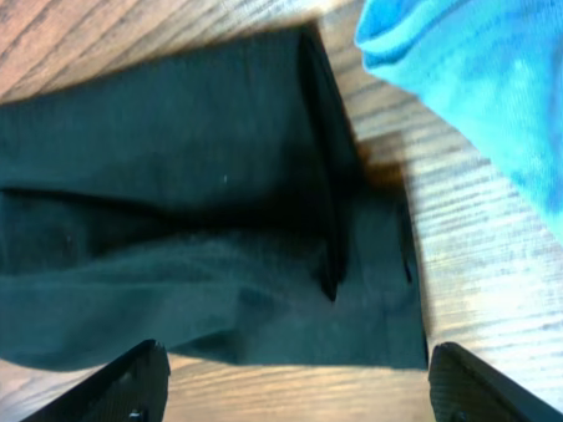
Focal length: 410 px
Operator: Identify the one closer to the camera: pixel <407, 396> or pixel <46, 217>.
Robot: Pixel <46, 217>
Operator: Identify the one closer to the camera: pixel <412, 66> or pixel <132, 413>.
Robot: Pixel <132, 413>
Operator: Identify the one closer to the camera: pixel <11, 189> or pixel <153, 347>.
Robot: Pixel <153, 347>
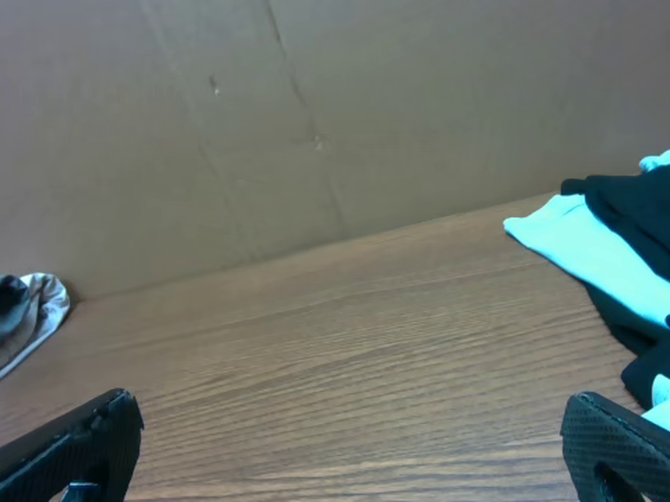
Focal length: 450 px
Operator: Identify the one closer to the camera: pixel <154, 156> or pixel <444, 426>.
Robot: Pixel <444, 426>
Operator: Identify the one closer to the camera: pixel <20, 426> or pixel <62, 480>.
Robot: Pixel <62, 480>
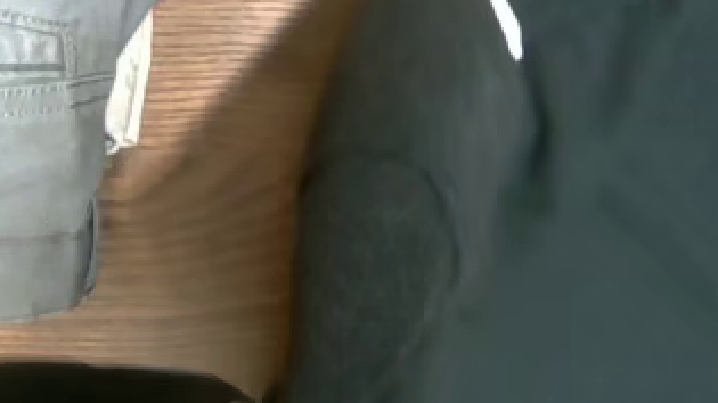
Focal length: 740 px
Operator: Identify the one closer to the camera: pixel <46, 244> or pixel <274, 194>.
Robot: Pixel <46, 244>
